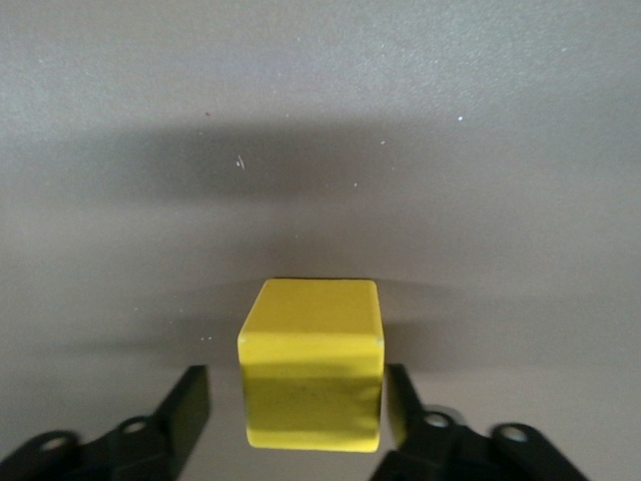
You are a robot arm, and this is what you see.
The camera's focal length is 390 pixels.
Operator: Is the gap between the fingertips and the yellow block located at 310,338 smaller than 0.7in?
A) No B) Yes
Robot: A) No
